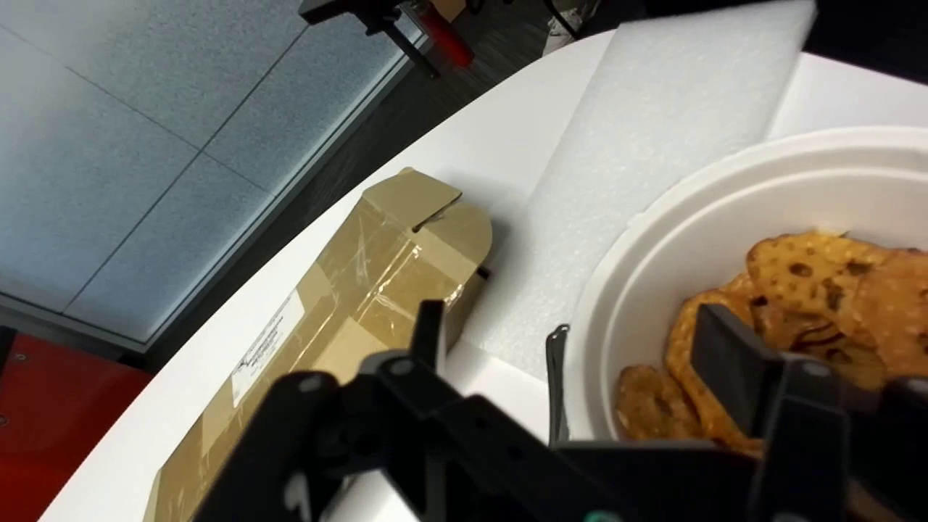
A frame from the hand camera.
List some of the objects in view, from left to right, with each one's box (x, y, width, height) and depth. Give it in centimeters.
red metal cabinet: [0, 334, 151, 188], 194.6 cm
cardboard box: [144, 168, 348, 354], 28.2 cm
red clamp handle: [413, 0, 62, 67], 57.9 cm
white foam sheet: [463, 0, 351, 378], 29.5 cm
white bowl: [563, 128, 365, 311], 17.7 cm
brown cracker: [616, 365, 86, 74], 19.9 cm
brown cracker: [718, 272, 43, 29], 20.7 cm
brown cracker: [747, 231, 147, 114], 18.5 cm
brown cracker: [751, 297, 79, 55], 18.6 cm
brown cracker: [790, 323, 55, 27], 17.9 cm
brown cracker: [851, 251, 77, 126], 16.7 cm

